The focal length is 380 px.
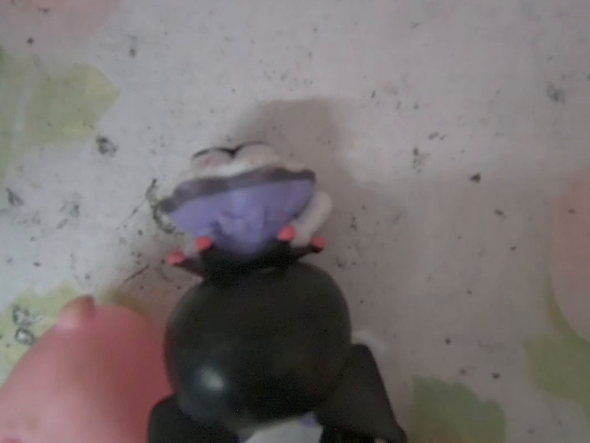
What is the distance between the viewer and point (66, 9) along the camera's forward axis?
104 mm

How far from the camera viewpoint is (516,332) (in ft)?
0.289

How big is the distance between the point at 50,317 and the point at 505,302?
0.122 metres

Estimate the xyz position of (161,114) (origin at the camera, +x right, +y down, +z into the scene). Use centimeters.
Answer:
(-3.3, -2.6, 10.2)

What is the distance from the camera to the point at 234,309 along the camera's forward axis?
0.071m

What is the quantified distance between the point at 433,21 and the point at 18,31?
105 millimetres

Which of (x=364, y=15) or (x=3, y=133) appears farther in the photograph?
(x=3, y=133)

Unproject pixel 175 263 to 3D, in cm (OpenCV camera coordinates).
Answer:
(-2.4, 0.8, 8.1)

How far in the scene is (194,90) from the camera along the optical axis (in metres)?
0.099

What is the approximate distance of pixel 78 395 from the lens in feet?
0.269

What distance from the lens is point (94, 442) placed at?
0.263 feet

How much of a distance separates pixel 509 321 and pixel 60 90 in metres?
0.128

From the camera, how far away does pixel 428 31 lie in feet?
0.281

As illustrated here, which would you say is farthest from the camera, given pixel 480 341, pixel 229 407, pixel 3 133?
pixel 3 133

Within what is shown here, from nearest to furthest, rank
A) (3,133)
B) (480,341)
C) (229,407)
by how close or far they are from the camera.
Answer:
(229,407) < (480,341) < (3,133)

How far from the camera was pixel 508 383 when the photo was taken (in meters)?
0.090

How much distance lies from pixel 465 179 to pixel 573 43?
3.8cm

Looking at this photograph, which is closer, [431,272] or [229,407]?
[229,407]

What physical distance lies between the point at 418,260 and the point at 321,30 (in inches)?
2.29

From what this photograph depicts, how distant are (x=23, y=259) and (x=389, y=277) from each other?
100mm

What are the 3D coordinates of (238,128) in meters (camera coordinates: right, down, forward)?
(-0.014, -0.022, 0.098)

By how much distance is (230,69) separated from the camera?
0.097 meters
